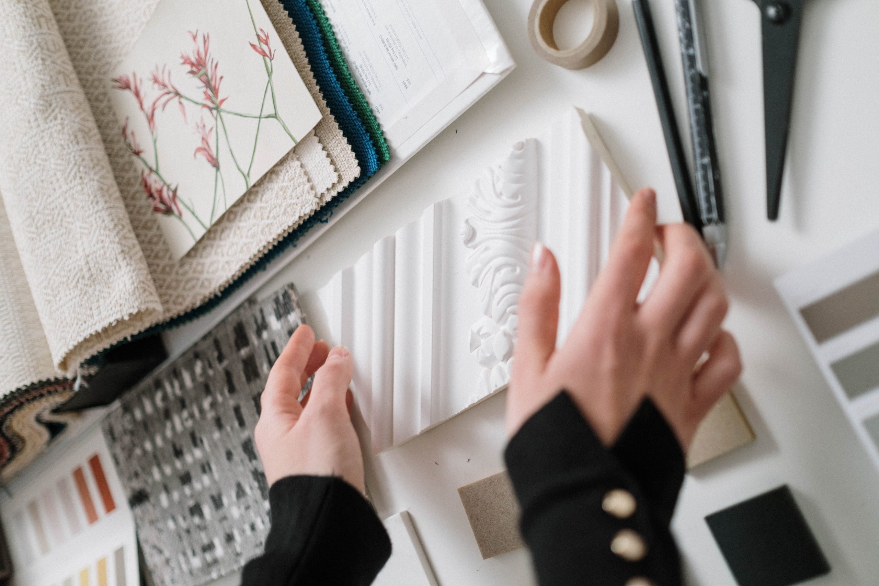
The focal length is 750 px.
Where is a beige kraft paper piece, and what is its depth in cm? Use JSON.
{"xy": [492, 514], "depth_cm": 36.6}
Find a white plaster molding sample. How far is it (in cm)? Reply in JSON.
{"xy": [473, 280], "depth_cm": 35.9}
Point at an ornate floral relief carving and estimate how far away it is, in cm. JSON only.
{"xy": [500, 256], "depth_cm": 34.8}
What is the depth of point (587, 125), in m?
0.33
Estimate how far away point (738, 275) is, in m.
0.31
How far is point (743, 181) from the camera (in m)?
0.31
